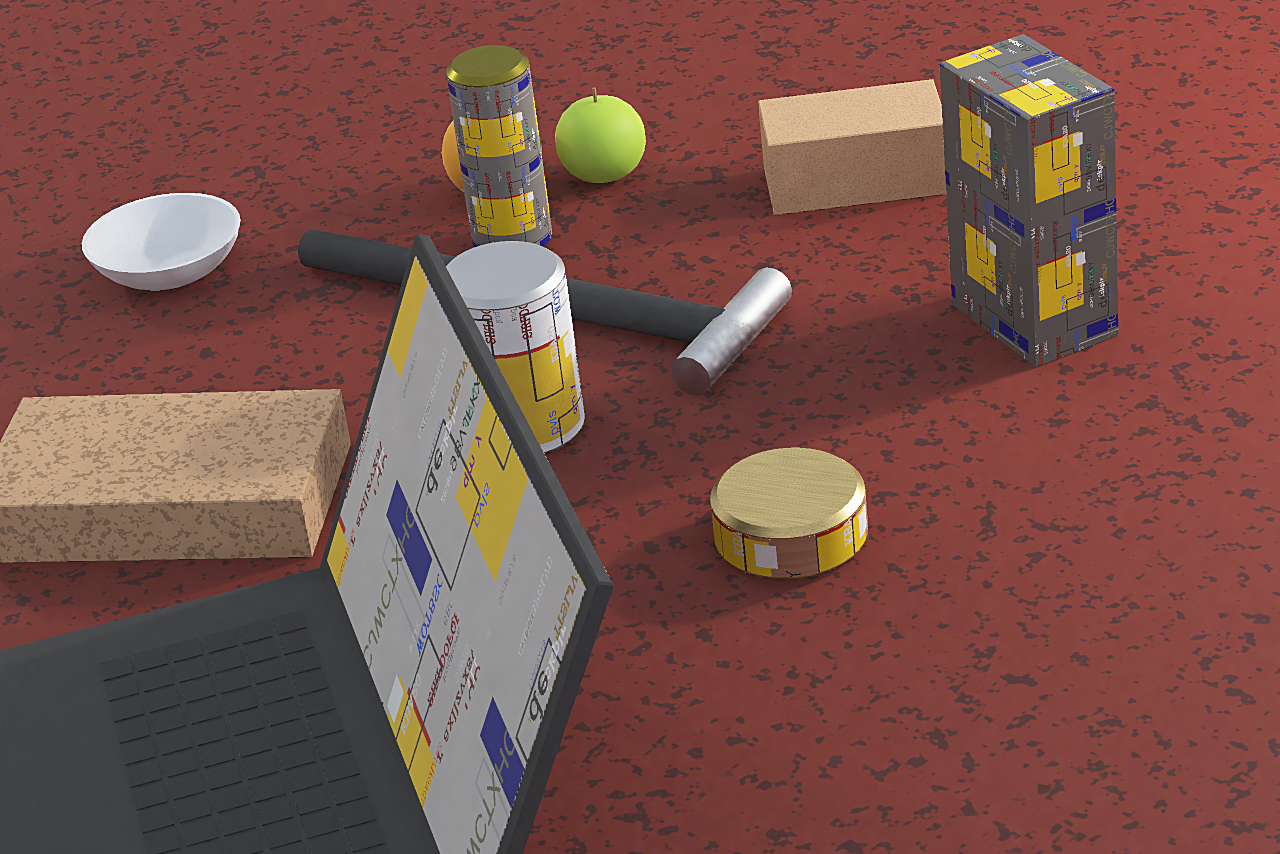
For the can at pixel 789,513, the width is 0.08 m.
